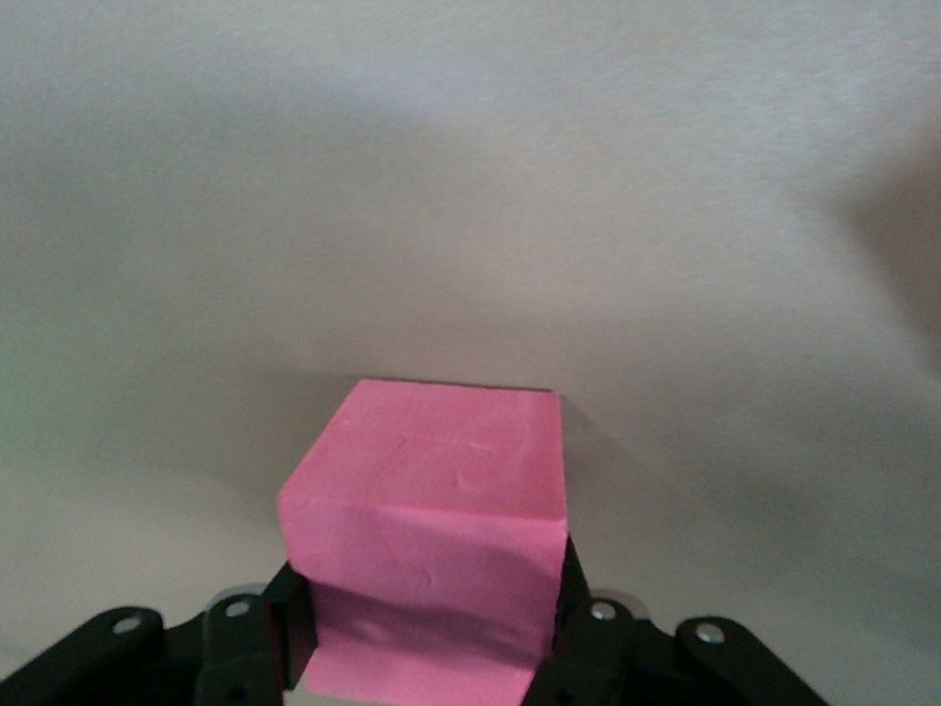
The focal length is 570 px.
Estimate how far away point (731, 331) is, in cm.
15.3
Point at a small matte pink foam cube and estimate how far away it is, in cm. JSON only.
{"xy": [422, 506], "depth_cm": 11.3}
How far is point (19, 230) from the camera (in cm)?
17.1
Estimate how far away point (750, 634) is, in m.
0.107
